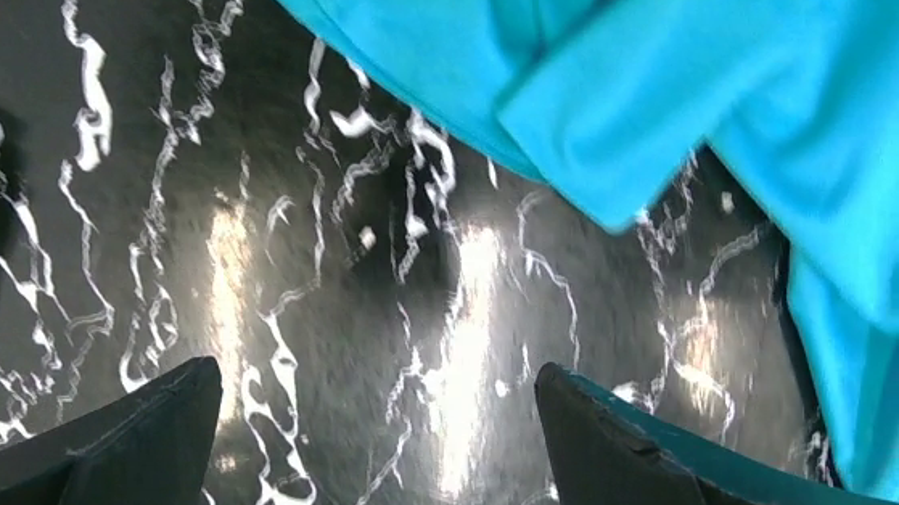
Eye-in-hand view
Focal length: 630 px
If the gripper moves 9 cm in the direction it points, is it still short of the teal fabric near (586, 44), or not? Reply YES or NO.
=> YES.
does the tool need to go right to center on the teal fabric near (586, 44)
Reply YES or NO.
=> YES.
